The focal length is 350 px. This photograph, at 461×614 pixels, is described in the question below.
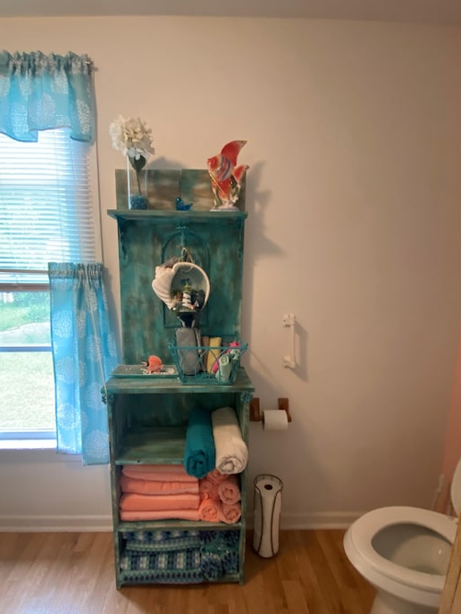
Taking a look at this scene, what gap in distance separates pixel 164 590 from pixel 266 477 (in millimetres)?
664

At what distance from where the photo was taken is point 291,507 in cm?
186

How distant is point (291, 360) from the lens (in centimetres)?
173

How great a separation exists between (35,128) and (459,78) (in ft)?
6.03

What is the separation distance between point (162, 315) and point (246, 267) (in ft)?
1.49

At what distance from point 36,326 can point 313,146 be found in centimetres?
155

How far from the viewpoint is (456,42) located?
1645 millimetres

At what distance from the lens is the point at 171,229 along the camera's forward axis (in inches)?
63.2

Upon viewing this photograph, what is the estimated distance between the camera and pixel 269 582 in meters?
1.53

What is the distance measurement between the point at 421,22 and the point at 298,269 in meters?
1.12

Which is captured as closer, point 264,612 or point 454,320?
point 264,612

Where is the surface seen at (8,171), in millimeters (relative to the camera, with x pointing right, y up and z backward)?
(-1002, 606, -1572)

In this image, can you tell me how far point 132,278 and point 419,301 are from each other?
4.50 feet

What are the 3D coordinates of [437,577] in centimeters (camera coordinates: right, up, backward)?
(67, -88, -113)

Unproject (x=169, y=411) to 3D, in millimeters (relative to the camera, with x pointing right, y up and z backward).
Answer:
(-302, -517, -1686)

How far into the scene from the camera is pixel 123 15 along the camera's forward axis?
153 cm

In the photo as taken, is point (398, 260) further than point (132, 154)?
Yes

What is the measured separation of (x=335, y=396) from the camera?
179 cm

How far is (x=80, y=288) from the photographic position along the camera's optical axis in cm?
158

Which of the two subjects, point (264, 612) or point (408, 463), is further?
point (408, 463)

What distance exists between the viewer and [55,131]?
157 cm
